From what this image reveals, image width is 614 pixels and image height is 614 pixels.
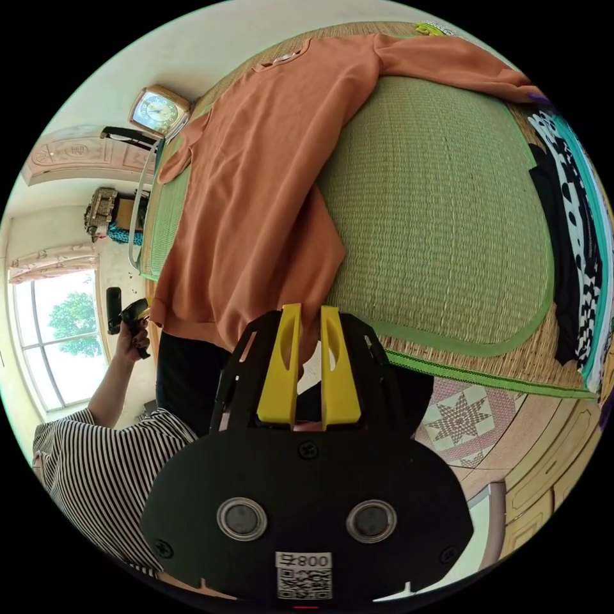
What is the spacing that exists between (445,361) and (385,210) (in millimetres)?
165

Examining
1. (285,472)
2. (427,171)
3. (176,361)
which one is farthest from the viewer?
(176,361)

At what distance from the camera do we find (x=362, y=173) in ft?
0.542

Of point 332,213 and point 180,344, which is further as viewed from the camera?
point 180,344

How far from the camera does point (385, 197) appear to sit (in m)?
0.158

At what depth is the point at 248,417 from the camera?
0.057m

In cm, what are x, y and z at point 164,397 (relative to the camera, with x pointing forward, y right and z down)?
(33.9, -37.4, 21.8)

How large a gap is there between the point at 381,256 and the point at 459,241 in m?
0.082

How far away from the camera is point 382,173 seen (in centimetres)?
15.4

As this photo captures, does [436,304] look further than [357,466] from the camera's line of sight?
Yes

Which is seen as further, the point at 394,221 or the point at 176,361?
the point at 176,361

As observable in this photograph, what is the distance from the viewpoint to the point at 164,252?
52.9cm

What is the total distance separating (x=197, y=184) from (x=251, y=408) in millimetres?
535

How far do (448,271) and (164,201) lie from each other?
983 millimetres

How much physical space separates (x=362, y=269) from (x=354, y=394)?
14.3 centimetres

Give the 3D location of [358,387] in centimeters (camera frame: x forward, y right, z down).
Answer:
(7.0, 2.0, 3.1)

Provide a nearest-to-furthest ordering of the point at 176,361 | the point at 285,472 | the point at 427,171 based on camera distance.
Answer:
the point at 285,472, the point at 427,171, the point at 176,361

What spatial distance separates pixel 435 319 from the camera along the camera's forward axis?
14.6 centimetres

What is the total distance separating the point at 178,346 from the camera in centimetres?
37.7

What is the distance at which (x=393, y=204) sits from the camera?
0.507 ft

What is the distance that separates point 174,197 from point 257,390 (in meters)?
0.787

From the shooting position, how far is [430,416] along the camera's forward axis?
2.157ft

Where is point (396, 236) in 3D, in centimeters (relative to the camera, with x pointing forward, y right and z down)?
(15.8, 8.7, -7.6)
